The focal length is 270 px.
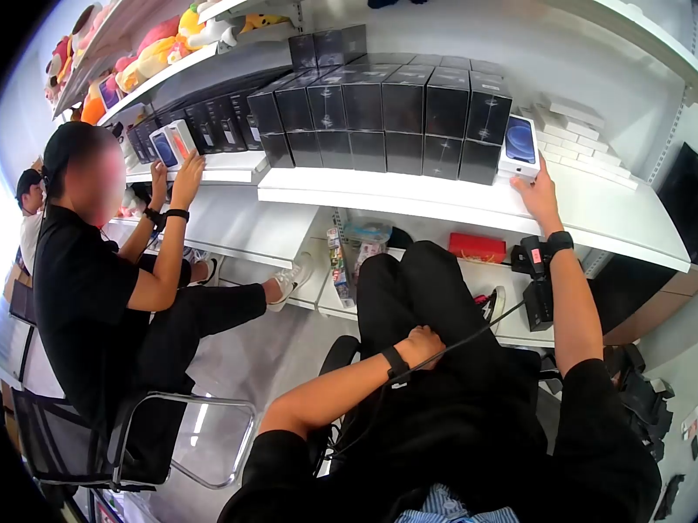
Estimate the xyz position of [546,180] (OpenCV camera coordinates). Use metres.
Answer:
(0.368, -0.155, 0.387)

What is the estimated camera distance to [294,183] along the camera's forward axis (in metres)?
0.575

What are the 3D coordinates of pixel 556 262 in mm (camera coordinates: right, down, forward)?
(328, 3, 332)

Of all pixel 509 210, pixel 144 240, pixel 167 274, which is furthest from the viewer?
pixel 144 240

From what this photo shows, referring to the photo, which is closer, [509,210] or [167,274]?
[509,210]

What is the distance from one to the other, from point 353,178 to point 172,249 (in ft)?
1.682

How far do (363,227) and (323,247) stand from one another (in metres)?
0.213

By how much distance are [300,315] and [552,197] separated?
3.575ft

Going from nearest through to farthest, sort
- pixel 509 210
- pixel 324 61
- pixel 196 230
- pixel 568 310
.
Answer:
1. pixel 568 310
2. pixel 509 210
3. pixel 324 61
4. pixel 196 230

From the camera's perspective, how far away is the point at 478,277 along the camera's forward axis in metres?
1.118

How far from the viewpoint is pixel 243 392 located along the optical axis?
105.1 centimetres

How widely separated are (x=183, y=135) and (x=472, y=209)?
2.684 feet

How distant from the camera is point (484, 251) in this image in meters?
1.069

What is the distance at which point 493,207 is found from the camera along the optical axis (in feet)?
1.482

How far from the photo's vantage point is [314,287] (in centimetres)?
115.4

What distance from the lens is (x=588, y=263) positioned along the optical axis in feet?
3.063

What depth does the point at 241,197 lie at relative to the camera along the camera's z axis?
1.103 meters

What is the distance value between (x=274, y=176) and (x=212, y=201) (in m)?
0.746

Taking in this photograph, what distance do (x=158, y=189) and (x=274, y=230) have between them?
46.8 centimetres

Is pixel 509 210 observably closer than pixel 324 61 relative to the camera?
Yes

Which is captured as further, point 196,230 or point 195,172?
point 196,230

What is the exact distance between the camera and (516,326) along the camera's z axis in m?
0.878

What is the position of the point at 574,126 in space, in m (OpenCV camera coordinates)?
(0.556, -0.346, 0.428)
